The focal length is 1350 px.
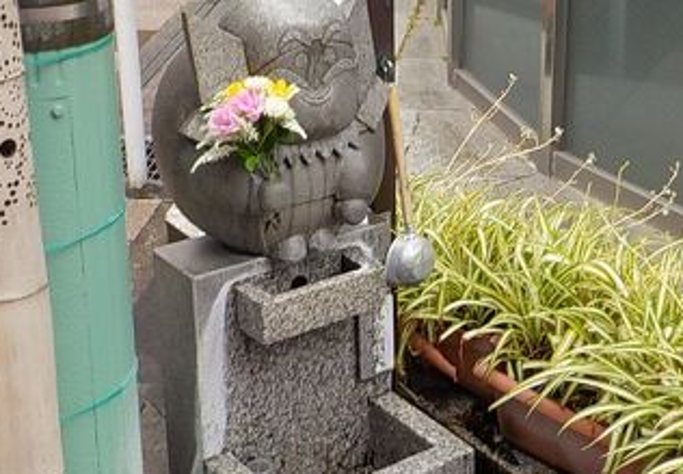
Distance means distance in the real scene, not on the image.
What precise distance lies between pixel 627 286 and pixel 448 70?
421cm

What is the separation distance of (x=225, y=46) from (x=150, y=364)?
1.87 metres

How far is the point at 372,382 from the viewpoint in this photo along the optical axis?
4233mm

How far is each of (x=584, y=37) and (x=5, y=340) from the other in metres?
4.14

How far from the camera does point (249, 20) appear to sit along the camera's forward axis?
3.76 m

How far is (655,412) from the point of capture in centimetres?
374

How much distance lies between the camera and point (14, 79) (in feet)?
9.66

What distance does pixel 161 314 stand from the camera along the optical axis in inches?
155

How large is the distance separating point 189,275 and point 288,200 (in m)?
0.34

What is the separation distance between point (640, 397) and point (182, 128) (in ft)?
4.99

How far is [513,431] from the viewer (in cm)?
429

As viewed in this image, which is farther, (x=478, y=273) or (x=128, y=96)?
(x=128, y=96)

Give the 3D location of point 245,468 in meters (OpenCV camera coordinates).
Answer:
(-0.27, 0.65, 3.88)

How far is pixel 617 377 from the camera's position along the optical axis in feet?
12.8

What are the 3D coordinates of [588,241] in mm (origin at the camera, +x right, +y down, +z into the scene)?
(850, 16, 4587)

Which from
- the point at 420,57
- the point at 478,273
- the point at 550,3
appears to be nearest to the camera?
the point at 478,273

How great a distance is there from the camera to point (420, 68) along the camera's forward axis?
857 cm

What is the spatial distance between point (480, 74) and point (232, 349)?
4330mm

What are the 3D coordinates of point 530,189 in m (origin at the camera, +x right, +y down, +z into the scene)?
(0.94, -0.24, 6.68)

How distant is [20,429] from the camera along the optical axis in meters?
3.16

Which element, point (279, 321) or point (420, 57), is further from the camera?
point (420, 57)

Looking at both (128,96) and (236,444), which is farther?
(128,96)

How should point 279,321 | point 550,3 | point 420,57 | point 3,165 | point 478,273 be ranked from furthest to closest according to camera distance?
point 420,57 > point 550,3 > point 478,273 > point 279,321 > point 3,165
